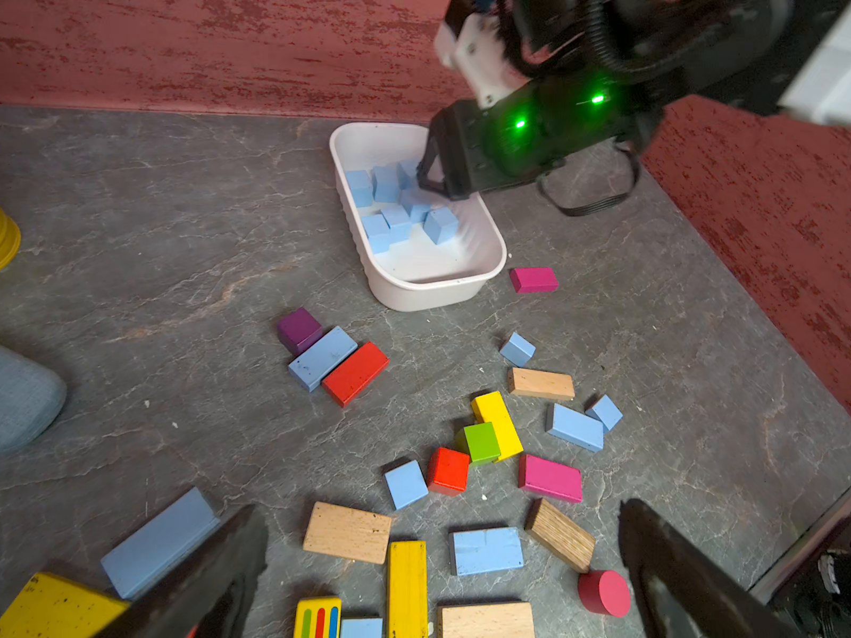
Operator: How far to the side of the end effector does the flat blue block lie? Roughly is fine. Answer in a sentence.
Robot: To line the gripper up with the flat blue block, it needs to move 36 mm right.
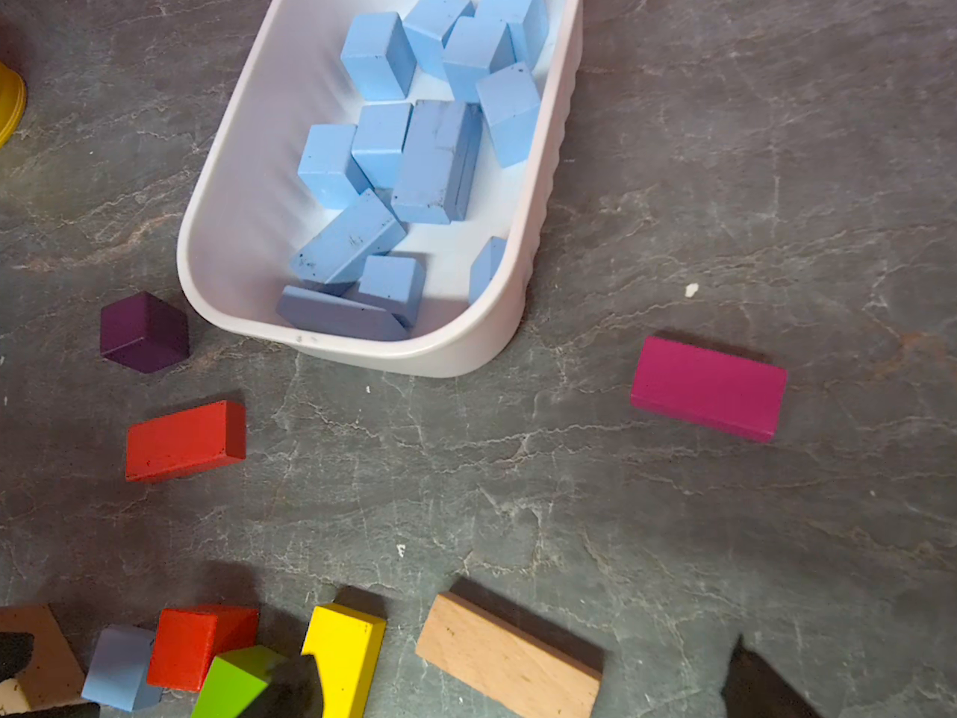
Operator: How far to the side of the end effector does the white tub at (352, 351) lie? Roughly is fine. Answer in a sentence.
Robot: To line the gripper up with the white tub, it needs to move 66 mm left.
